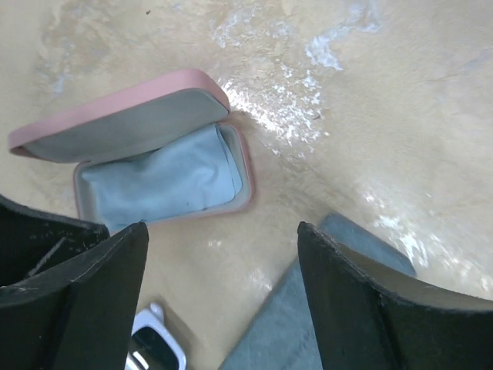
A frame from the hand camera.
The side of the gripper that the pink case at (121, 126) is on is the left.
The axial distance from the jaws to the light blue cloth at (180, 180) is five inches.
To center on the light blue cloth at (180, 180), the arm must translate left.
